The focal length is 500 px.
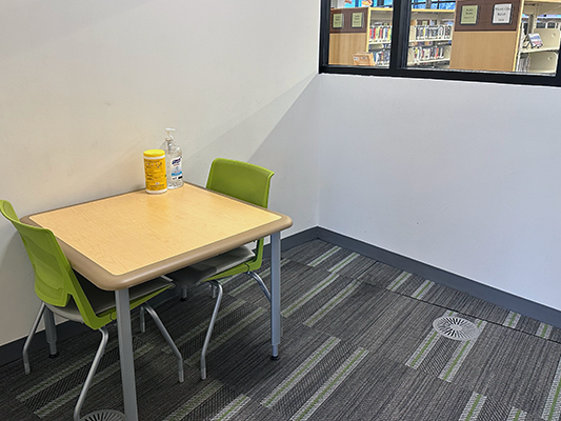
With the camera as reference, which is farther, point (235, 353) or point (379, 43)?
point (379, 43)

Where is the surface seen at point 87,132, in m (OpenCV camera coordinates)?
(-0.90, -0.37, 2.35)

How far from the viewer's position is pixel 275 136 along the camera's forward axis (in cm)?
323

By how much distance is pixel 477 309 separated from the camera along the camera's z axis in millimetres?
2765

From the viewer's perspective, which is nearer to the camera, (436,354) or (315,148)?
(436,354)

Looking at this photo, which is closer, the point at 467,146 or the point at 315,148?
the point at 467,146

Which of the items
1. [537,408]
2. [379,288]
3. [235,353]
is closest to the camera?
[537,408]

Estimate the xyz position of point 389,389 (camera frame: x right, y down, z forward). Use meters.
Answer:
(0.48, 0.78, 2.15)

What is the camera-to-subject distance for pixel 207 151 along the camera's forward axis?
2.87m

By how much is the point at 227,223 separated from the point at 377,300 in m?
1.21

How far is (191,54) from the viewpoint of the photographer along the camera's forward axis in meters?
2.64

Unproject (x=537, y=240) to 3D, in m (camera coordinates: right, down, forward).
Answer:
(1.35, 0.16, 2.58)

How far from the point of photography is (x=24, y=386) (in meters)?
2.17

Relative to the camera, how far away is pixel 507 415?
2001 millimetres

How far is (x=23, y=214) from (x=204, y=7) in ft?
4.52

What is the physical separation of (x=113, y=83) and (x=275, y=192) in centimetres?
131

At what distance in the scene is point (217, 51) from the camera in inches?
108

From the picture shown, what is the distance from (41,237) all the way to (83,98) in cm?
87

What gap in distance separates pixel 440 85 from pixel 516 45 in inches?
16.7

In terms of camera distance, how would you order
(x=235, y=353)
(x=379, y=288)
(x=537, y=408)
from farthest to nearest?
1. (x=379, y=288)
2. (x=235, y=353)
3. (x=537, y=408)

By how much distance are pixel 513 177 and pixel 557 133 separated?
31 cm

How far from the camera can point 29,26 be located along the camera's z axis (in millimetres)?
2079

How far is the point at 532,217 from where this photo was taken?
2.57 m
